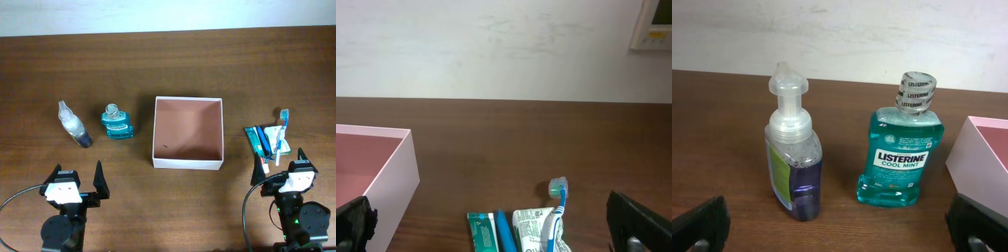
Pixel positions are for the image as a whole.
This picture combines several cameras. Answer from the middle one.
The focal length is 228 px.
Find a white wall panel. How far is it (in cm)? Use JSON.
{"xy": [671, 25], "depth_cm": 50.5}
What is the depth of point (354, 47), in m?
0.578
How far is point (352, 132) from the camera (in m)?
0.322
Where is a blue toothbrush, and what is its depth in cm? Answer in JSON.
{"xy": [559, 211], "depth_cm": 25.6}
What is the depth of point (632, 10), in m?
0.508
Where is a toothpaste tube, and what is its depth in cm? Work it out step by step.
Pixel: (483, 232)
Endpoints: (472, 234), (496, 230)
Size in pixels = sqrt((496 - 472)^2 + (234 - 230)^2) = 24 px
Actual size ≈ 2.7 cm
Distance = focal length * actual size / size in pixels = 228 * 2.7 / 24 = 25.7 cm
